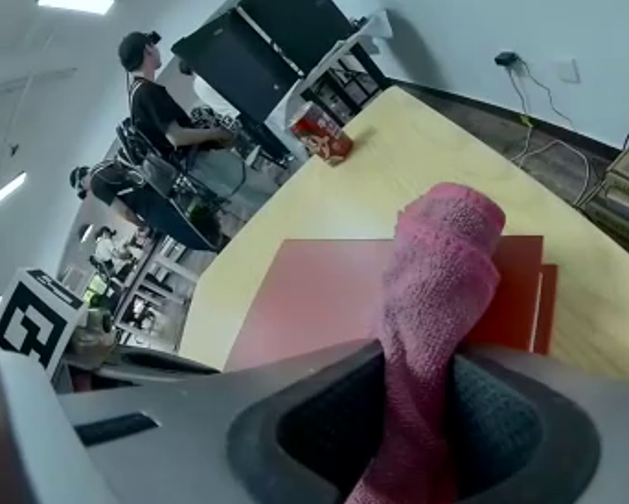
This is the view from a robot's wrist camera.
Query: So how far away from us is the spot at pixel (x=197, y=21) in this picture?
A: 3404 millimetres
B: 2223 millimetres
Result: A: 3404 millimetres
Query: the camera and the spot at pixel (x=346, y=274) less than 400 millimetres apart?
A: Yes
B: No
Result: A: Yes
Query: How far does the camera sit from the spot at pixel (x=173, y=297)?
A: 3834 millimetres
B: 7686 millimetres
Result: A: 3834 millimetres
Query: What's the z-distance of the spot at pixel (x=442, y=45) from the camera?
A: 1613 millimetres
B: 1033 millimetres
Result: B: 1033 millimetres
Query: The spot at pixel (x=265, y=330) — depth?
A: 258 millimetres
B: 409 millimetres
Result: A: 258 millimetres
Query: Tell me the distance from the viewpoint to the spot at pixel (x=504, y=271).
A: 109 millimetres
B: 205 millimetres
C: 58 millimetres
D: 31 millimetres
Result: A: 109 millimetres
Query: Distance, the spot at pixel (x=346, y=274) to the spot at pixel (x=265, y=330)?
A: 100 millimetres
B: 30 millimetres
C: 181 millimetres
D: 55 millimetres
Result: A: 100 millimetres
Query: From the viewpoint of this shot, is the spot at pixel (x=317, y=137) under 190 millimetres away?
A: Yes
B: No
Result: B: No
